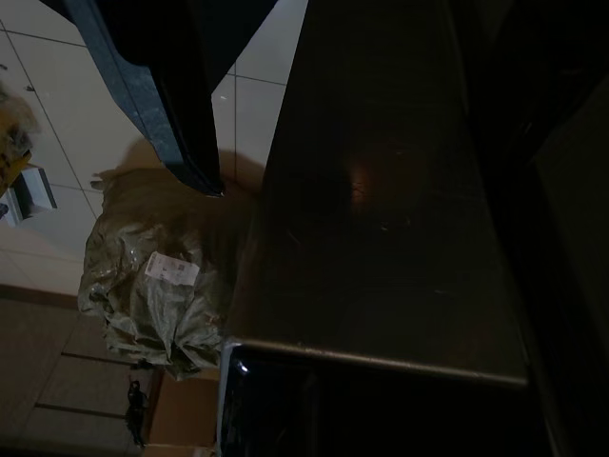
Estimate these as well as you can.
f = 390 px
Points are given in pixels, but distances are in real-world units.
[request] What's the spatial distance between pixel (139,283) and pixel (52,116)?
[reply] around 0.42 meters
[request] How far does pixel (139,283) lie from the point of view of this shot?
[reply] around 0.80 meters
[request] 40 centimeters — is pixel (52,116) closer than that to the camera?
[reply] no
